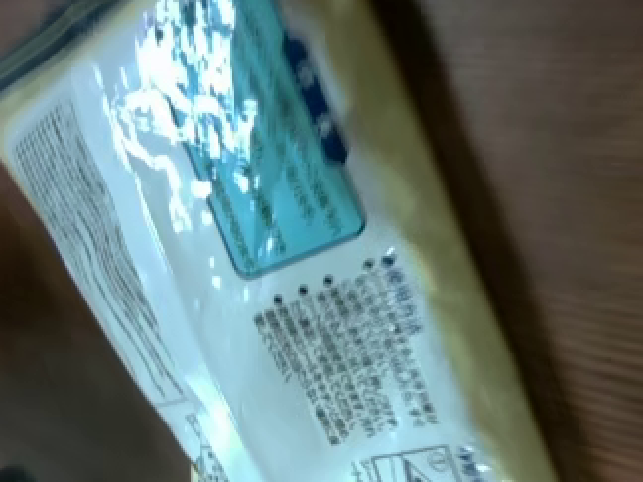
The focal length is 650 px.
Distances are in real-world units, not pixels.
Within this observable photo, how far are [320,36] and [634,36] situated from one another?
0.207ft

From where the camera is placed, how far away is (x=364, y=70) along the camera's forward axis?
14.3cm

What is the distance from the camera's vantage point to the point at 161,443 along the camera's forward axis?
24.2cm

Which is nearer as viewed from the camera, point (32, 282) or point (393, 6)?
point (393, 6)

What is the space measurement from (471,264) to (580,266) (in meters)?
0.025

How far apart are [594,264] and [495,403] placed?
0.039 m

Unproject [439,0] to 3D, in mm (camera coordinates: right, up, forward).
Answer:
(26, 52, 141)

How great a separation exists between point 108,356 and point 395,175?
15.3 centimetres

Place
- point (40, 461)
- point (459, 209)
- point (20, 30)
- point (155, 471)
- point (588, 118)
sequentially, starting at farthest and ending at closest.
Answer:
point (40, 461) → point (155, 471) → point (20, 30) → point (459, 209) → point (588, 118)

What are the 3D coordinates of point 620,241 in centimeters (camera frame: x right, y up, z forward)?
(6.2, 0.0, 13.1)

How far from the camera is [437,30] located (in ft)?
0.468

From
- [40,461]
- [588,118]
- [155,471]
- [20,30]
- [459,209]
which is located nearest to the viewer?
[588,118]

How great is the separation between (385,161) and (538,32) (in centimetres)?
4.1

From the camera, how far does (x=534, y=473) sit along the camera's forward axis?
0.148m

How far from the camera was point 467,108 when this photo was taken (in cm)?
14.3

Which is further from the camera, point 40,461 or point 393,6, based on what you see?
point 40,461

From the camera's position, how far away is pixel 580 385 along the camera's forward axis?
14.4 centimetres

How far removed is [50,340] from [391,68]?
19.2 cm

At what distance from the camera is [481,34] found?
0.137 m

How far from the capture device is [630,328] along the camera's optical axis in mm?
135

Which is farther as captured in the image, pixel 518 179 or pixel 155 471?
pixel 155 471

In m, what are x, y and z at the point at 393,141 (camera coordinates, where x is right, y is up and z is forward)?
(0.016, 0.022, 0.144)

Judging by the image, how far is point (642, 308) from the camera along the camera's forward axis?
0.434 feet
